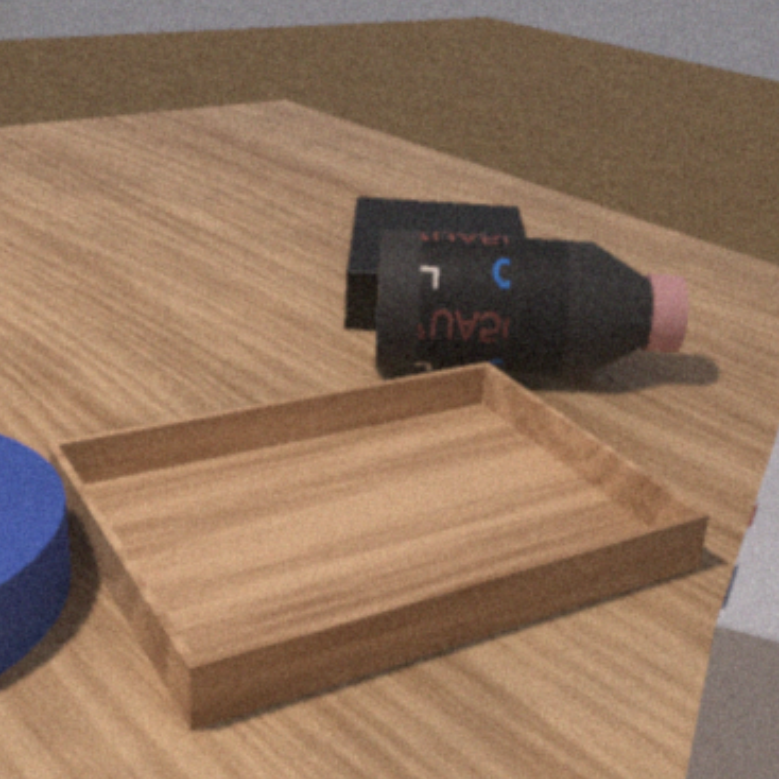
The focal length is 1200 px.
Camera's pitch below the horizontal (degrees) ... 25
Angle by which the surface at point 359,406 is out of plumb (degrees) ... 0
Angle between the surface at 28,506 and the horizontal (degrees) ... 0
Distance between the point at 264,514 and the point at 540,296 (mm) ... 139
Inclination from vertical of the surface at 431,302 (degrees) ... 20
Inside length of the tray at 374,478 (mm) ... 151
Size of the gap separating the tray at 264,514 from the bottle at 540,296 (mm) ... 10
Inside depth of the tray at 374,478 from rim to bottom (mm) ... 15
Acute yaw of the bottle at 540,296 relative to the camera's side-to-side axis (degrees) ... 0
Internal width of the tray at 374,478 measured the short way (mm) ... 113
